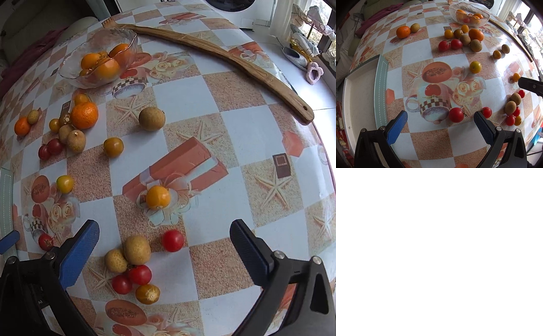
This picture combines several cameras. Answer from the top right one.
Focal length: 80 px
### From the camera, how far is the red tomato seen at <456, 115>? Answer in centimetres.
10.4 cm.

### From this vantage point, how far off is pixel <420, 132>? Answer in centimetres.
11.7 cm.

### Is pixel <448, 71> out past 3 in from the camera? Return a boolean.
True

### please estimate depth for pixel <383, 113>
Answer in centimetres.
10.9 cm.

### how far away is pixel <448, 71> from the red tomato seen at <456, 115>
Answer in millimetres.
77 mm.

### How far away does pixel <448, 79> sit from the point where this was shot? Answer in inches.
5.3 in.

